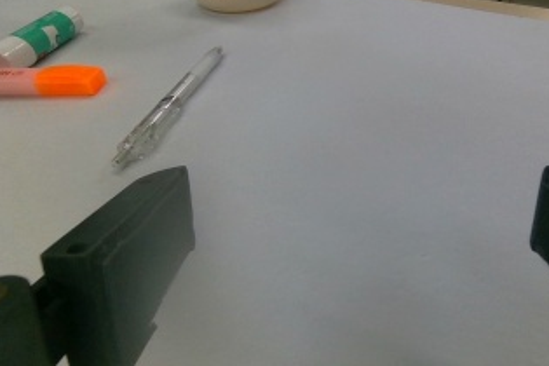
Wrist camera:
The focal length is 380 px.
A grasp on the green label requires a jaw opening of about 2.7 cm.
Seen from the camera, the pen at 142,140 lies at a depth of 21.8 cm.
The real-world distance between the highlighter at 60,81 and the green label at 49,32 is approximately 9.3 cm.
